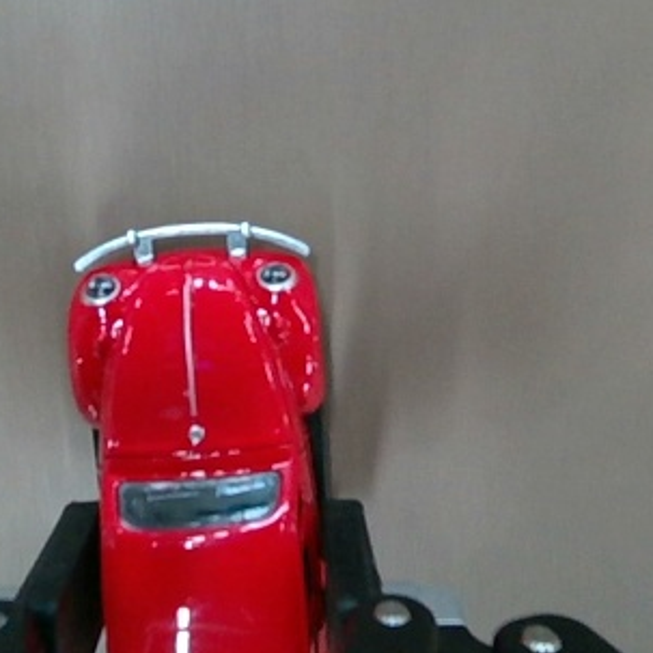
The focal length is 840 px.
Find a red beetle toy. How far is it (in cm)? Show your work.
Location: (197, 341)
Endpoints: (102, 491), (315, 474)
Apparent span = sqrt((315 - 102)^2 + (491 - 474)^2) = 214 px
Actual span: about 3.5 cm
Depth = focal length * actual span / apparent span = 840 * 3.5 / 214 = 13.7 cm
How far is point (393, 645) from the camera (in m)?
0.108
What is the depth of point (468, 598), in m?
0.173
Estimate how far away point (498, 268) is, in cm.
16.5
